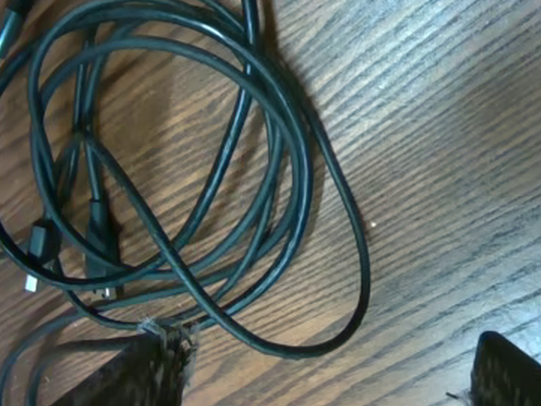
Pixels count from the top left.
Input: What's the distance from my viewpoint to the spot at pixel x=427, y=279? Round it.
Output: ~17 centimetres
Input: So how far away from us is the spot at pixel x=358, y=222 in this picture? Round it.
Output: ~17 centimetres
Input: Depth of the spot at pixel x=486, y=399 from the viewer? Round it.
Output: ~8 centimetres
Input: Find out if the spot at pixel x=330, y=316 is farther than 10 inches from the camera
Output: no
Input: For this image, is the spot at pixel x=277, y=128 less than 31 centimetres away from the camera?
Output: yes
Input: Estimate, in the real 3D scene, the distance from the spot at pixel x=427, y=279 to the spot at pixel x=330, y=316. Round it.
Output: ~4 centimetres
